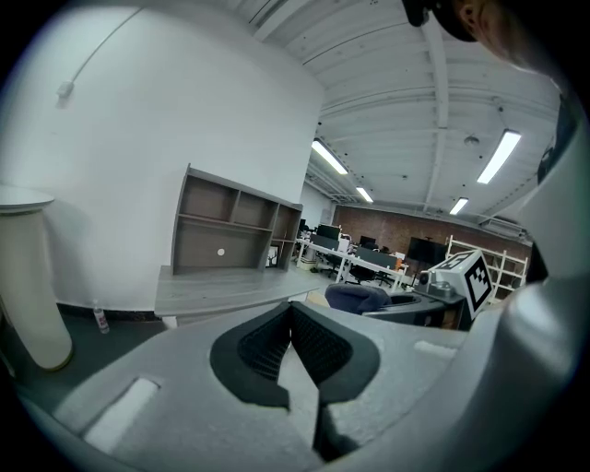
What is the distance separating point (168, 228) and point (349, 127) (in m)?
2.935

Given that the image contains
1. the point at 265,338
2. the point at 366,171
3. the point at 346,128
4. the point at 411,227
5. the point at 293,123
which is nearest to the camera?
the point at 265,338

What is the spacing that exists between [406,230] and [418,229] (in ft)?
1.710

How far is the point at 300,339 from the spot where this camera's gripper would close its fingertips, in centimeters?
3.3

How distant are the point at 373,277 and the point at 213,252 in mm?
3249

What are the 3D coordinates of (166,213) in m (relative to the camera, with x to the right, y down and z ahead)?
(-0.743, -0.122, 0.635)

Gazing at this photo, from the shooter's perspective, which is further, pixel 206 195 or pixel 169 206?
pixel 206 195

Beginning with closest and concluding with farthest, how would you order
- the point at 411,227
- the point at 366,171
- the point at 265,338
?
1. the point at 265,338
2. the point at 366,171
3. the point at 411,227

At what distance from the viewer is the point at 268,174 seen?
3.502 feet

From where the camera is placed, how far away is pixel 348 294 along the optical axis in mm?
165

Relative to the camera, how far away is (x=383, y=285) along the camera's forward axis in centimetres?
383.3

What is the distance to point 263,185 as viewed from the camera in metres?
1.056

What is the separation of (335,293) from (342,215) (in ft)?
18.505

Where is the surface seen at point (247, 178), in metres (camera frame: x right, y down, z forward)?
(-0.345, -0.411, 0.952)

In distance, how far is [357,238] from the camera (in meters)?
5.544

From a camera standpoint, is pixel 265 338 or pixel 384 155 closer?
pixel 265 338

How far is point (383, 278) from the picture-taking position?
396.2 cm

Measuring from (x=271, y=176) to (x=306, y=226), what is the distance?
10.776 ft

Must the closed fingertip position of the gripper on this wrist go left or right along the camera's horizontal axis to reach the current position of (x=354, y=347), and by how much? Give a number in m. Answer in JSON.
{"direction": "right", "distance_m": 0.017}

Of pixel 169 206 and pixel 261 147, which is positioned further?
pixel 261 147

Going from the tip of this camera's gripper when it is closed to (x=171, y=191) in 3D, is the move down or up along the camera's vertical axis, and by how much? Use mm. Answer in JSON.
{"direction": "up", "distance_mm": 303}

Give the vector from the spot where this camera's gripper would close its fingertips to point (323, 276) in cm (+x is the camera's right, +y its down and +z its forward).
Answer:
(74.7, 105.7, 346.0)

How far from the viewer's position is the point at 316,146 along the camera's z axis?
6.869 ft

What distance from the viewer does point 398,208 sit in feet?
15.512

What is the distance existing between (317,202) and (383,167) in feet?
8.045

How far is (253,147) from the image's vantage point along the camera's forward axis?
0.918 metres

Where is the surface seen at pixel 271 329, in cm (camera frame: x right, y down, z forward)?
(-1.4, 5.9, 7.6)
